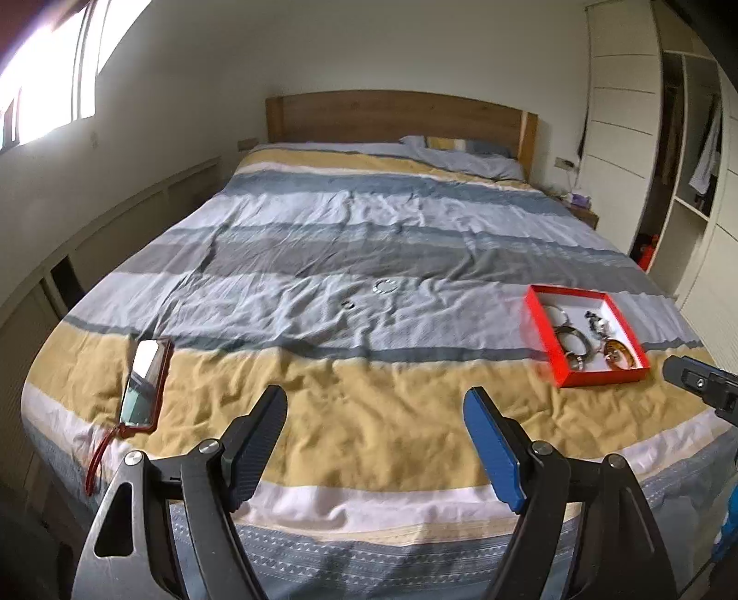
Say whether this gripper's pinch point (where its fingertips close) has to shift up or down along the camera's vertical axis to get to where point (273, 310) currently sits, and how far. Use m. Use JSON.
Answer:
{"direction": "up", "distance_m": 0.040}

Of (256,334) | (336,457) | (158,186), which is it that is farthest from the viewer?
(158,186)

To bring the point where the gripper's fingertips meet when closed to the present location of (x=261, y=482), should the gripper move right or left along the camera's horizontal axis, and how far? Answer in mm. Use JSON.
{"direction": "left", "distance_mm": 116}

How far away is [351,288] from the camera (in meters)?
0.496

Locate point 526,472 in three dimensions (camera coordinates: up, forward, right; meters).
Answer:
(-0.047, 0.066, 0.045)

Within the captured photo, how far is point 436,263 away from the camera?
1.894 ft

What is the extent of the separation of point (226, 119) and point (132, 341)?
6.582ft

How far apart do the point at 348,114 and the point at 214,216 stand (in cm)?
126.2

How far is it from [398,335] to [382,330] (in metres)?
0.026

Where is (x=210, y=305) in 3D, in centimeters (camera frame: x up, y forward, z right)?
(1.5, 43.9, -28.9)

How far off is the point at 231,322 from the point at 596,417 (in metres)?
0.564

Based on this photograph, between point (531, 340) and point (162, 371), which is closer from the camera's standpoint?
point (162, 371)

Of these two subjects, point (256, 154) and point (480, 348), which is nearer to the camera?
point (480, 348)

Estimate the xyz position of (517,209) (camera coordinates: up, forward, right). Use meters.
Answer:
(0.413, 0.967, 0.561)

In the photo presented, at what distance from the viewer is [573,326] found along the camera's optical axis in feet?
1.436

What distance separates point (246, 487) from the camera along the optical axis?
2.67 inches

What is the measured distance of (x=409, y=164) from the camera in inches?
53.41

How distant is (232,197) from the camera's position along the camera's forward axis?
96.8 cm

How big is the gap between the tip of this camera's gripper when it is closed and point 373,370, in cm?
23.1

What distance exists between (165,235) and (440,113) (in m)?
1.709

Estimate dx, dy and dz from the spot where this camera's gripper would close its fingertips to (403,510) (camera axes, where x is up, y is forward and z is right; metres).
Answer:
(-0.146, 0.085, 0.026)

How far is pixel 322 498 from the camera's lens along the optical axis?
225 millimetres

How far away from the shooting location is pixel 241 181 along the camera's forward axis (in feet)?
3.745

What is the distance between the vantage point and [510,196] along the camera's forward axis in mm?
1115

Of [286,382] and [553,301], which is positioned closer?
[286,382]

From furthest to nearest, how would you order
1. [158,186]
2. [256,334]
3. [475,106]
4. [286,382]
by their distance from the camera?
[475,106]
[158,186]
[256,334]
[286,382]

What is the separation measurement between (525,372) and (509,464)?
1.096 ft
